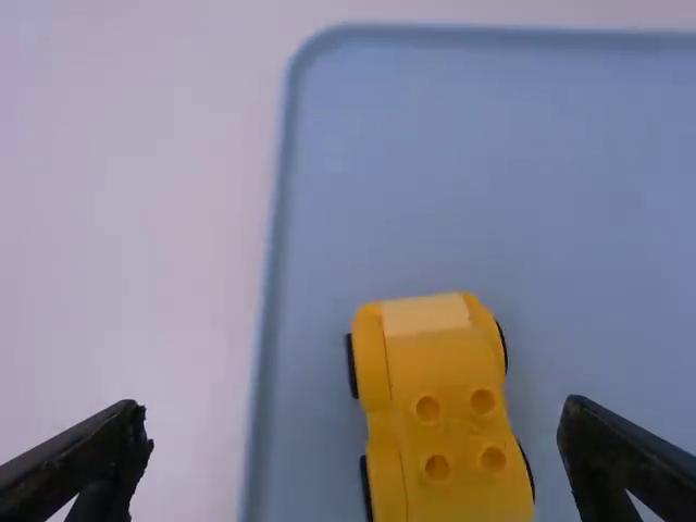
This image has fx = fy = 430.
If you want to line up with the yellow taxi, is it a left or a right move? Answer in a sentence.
To grasp the yellow taxi, the jaws have to slide right.
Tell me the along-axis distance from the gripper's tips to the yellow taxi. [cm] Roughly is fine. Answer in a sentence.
The forward distance from the fingertips along the gripper's pointing direction to the yellow taxi is 3 cm.
